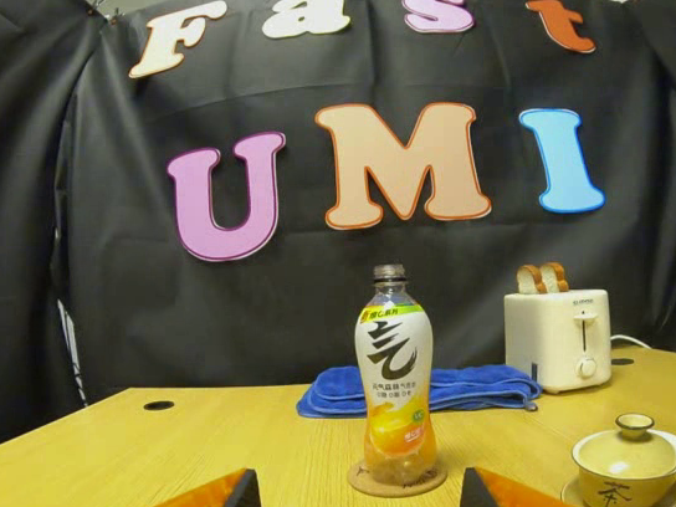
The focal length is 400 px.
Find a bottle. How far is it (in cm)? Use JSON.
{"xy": [394, 343], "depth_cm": 29.0}
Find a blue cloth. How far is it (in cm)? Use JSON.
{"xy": [471, 387], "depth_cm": 52.7}
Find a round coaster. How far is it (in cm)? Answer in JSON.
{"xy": [360, 480], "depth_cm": 32.3}
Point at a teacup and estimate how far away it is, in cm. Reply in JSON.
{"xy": [626, 449], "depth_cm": 21.8}
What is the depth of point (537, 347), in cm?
54.8
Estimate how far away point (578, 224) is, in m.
0.800
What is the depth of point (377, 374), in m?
0.296
